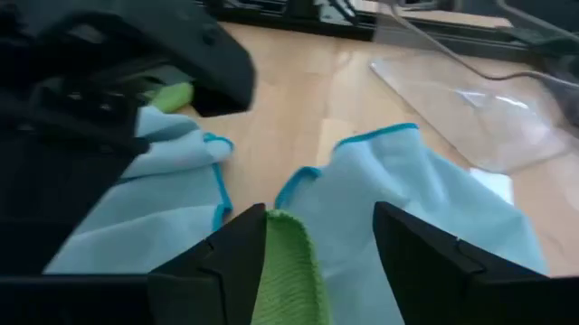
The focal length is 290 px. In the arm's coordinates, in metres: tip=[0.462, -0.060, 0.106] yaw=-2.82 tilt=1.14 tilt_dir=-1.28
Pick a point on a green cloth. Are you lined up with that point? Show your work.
Green cloth: pixel (292, 301)
Where the gripper would land if it went straight down: (299, 306)
Gap right in the image: about -0.004 m
Gap up in the image: about 0.003 m
Image right, in the arm's axes = (cos(yaw), sin(yaw)) = (cos(-2.82), sin(-2.82)) = (-0.949, -0.316)
Image up, in the arm's axes = (-sin(yaw), cos(yaw)) = (0.316, -0.949)
Move = gap right * image right + gap up * image up = -0.004 * (-0.949, -0.316) + 0.003 * (0.316, -0.949) = (0.005, -0.002) m
New position = tip + move = (0.462, -0.060) + (0.005, -0.002) = (0.467, -0.062) m
Length of the move = sqrt(0.005^2 + (-0.002)^2) = 0.005 m
Lined up (within 0.02 m)? 0.005 < 0.02, so yes
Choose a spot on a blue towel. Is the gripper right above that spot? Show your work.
Blue towel: pixel (322, 201)
Where the gripper would land if it went straight down: (299, 306)
Gap right in the image: about 0.016 m
Gap up in the image: about 0.064 m
Image right, in the arm's axes = (cos(yaw), sin(yaw)) = (cos(-2.82), sin(-2.82)) = (-0.949, -0.316)
Image up, in the arm's axes = (-sin(yaw), cos(yaw)) = (0.316, -0.949)
Move = gap right * image right + gap up * image up = 0.016 * (-0.949, -0.316) + 0.064 * (0.316, -0.949) = (0.005, -0.066) m
New position = tip + move = (0.462, -0.060) + (0.005, -0.066) = (0.467, -0.126) m
Length of the move = sqrt(0.005^2 + (-0.066)^2) = 0.066 m
Lined up (within 0.02 m)? 0.066 >= 0.02, so no
